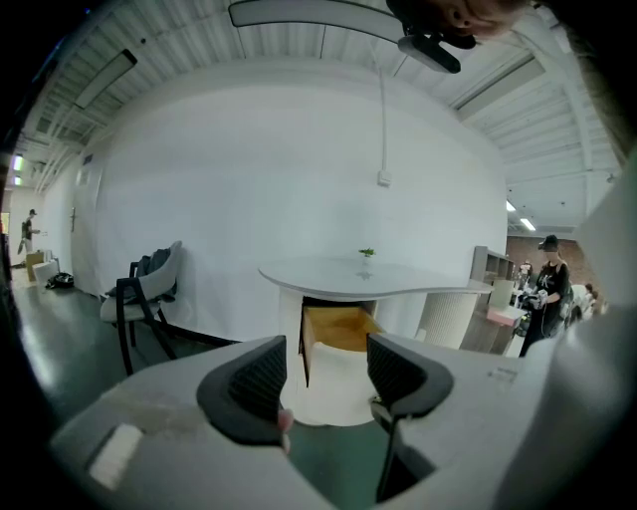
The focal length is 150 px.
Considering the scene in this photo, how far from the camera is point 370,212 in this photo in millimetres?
910

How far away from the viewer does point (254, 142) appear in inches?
30.42

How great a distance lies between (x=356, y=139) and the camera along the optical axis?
2.762 ft

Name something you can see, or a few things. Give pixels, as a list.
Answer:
- white worktop [367, 277]

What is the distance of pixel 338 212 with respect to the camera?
887mm

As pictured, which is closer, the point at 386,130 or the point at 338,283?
the point at 338,283

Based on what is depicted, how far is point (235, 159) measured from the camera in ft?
2.537

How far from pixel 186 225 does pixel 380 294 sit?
1.169 metres

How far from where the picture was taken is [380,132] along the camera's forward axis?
851mm

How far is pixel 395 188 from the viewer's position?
2.989 ft

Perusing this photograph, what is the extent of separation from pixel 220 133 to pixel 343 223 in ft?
3.492

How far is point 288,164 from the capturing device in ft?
2.685

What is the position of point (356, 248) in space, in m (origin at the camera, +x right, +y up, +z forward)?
(0.217, 0.062, 0.925)

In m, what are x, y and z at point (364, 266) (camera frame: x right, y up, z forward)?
(0.256, -0.049, 0.881)

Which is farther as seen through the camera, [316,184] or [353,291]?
[316,184]

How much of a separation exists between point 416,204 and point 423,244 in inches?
11.67

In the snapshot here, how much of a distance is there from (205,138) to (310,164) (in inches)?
31.27

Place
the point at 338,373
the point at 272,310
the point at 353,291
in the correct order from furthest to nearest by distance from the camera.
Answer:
the point at 272,310 > the point at 353,291 > the point at 338,373
